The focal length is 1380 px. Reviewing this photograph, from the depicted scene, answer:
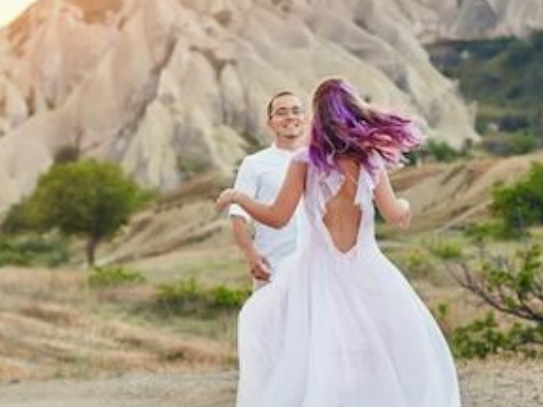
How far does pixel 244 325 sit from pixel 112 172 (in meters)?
40.9

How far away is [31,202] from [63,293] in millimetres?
20691

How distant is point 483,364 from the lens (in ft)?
38.1

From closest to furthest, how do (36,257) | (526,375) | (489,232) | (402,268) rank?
(526,375) < (402,268) < (489,232) < (36,257)

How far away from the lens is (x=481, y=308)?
20777mm

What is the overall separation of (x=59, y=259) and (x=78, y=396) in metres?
44.4

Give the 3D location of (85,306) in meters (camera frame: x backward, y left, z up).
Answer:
(-26.53, 3.53, -1.96)

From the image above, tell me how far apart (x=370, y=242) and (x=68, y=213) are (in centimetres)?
4025

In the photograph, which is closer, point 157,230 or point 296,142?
point 296,142

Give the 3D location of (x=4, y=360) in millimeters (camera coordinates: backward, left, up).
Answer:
(-20343, 3872, -2287)

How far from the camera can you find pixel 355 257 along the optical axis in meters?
7.24

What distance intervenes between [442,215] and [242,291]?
113 feet

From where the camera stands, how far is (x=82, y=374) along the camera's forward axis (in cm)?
1609

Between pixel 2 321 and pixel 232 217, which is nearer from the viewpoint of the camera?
pixel 232 217

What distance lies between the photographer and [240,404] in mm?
7472

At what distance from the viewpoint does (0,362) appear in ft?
66.0

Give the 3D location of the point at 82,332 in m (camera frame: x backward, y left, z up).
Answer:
(-22.89, 3.11, -2.12)

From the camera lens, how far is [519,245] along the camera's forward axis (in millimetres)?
34066

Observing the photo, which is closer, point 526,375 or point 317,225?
point 317,225

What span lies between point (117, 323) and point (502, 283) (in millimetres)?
10141

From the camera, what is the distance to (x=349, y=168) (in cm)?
701

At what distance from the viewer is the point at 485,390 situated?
991 cm

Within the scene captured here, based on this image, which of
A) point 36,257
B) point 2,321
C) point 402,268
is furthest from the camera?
point 36,257
